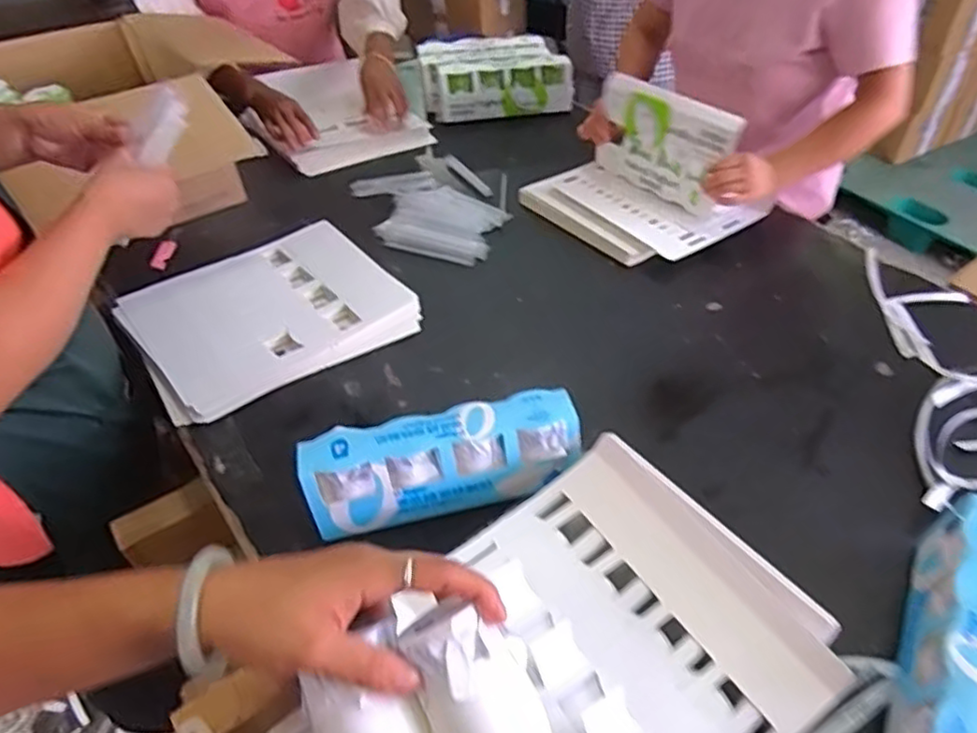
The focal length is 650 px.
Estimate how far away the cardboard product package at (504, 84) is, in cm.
139.0
